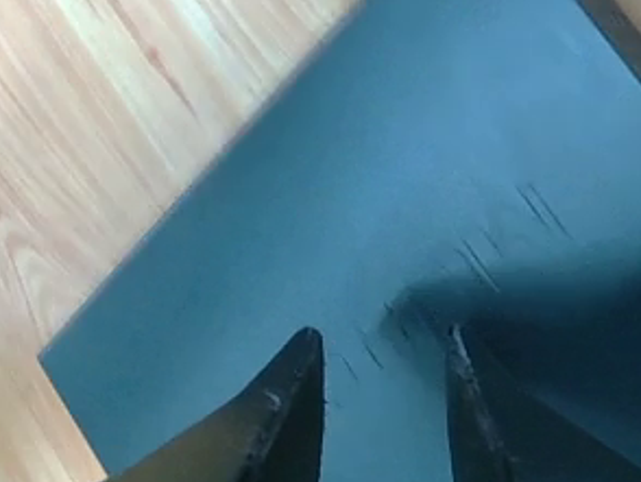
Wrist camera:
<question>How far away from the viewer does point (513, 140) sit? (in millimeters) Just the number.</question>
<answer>136</answer>
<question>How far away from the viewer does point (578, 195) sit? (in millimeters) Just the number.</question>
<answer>131</answer>
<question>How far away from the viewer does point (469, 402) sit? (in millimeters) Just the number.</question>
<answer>110</answer>
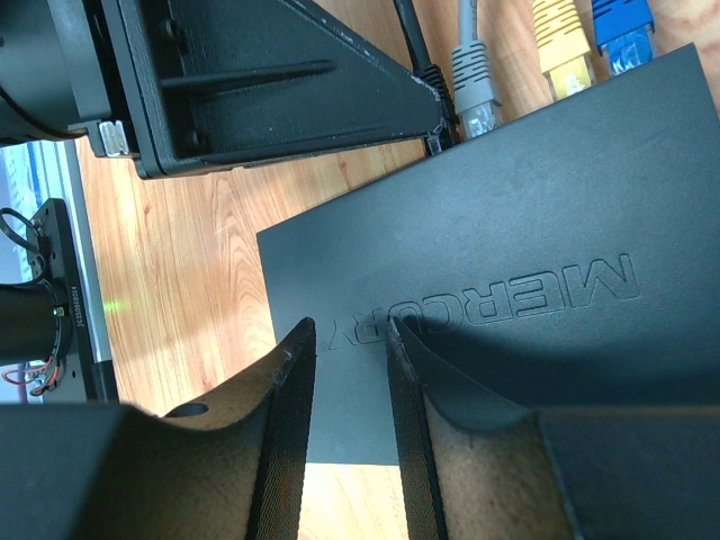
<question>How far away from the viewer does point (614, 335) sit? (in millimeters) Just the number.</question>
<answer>108</answer>
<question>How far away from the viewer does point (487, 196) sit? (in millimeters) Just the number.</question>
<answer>127</answer>
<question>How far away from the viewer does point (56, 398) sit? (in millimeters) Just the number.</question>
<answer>361</answer>
